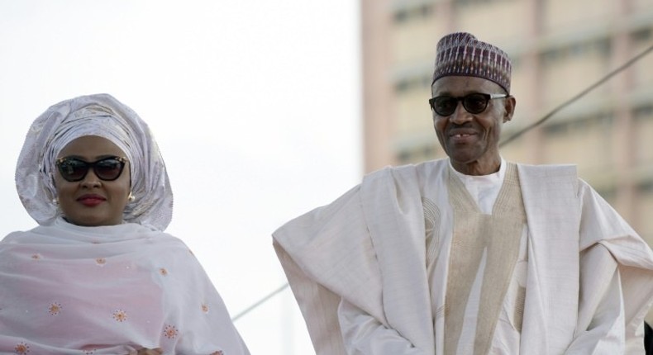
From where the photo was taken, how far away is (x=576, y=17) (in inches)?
1549

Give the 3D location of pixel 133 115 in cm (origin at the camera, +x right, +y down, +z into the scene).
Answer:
(-70, -22, 580)

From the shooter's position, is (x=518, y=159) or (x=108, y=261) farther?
(x=518, y=159)

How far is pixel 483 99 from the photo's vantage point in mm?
5965

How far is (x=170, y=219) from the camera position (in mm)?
5898

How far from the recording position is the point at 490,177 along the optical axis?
20.0ft

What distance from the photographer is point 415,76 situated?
43.1 metres

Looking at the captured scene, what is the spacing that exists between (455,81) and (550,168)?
0.54 meters

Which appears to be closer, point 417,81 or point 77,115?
point 77,115

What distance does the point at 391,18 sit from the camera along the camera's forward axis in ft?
138

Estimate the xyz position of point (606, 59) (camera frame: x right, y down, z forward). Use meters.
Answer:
(6.73, -2.83, 38.53)

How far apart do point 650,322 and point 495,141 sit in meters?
9.42

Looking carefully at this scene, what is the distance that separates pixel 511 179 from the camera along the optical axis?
615 centimetres

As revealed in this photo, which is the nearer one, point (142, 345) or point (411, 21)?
point (142, 345)

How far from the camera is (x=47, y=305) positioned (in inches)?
210

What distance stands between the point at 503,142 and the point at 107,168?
12.4ft

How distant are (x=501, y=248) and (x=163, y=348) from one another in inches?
53.3

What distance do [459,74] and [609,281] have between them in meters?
0.95

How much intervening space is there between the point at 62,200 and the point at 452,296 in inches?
57.0

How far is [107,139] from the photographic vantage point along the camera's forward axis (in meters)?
5.64

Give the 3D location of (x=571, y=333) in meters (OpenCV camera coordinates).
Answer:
(0.89, 0.56, 5.80)
